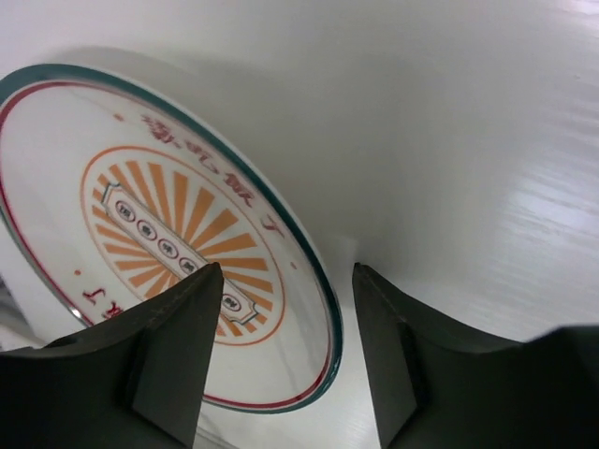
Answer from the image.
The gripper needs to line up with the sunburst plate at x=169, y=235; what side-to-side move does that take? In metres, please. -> left: 0.054 m
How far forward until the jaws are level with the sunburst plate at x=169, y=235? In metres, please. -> 0.023 m
